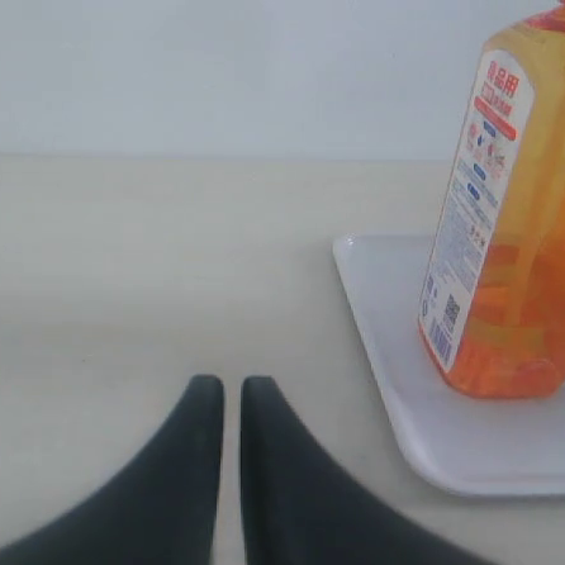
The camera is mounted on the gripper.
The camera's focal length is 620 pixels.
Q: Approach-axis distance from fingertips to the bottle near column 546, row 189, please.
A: ~196 millimetres
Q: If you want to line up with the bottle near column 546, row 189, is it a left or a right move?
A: right
